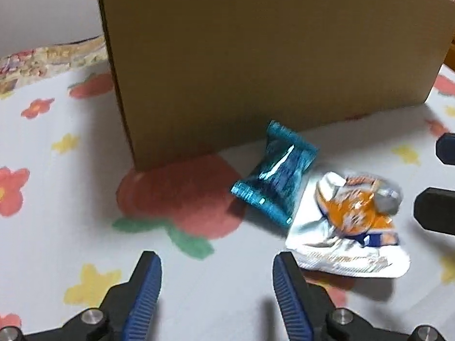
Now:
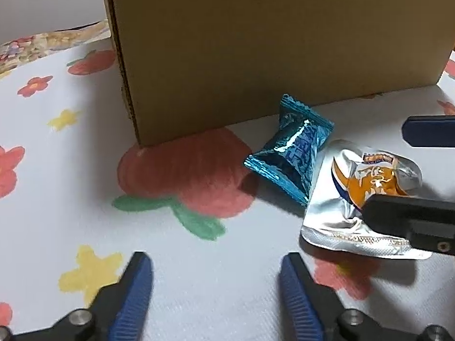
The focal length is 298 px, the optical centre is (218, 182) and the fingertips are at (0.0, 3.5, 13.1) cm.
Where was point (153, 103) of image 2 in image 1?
[148, 129]
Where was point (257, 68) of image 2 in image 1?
[245, 98]
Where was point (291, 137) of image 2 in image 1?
[276, 163]
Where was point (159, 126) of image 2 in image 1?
[154, 150]
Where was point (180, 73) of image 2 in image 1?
[172, 104]
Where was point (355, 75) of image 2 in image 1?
[341, 99]
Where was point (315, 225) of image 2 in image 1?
[296, 246]
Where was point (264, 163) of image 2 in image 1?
[251, 188]
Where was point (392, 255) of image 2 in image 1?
[367, 273]
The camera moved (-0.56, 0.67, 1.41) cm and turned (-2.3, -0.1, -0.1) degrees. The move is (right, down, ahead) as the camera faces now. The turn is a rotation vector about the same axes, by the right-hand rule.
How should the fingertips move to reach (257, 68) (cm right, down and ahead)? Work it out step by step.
In image 1: (245, 98)
Lens distortion: too large to triangulate
Estimated depth ≈ 15.5 cm
Right of the camera ≈ 2.1 cm
Down from the camera ≈ -6.3 cm
Offset = (right, down, depth) - fingertips = (2.1, -6.3, 15.5) - (0.0, 3.5, 13.1) = (2.1, -9.8, 2.4) cm
Is that point where the fingertips would close? no
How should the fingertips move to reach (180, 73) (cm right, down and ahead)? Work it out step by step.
In image 1: (172, 104)
Lens distortion: too large to triangulate
Estimated depth ≈ 14.1 cm
Right of the camera ≈ -1.9 cm
Down from the camera ≈ -5.5 cm
Offset = (right, down, depth) - fingertips = (-1.9, -5.5, 14.1) - (0.0, 3.5, 13.1) = (-1.9, -9.0, 1.0) cm
Is that point where the fingertips would close? no
